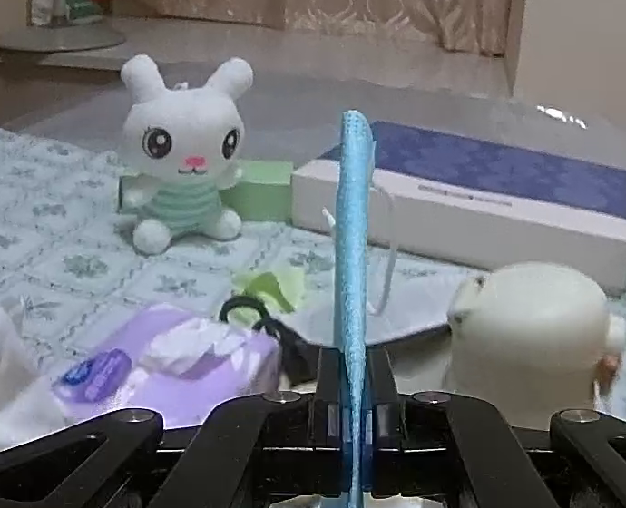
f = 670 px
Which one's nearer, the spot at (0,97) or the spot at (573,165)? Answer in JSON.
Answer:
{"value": "spot at (573,165)"}
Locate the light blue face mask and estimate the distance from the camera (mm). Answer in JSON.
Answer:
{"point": [352, 248], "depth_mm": 156}
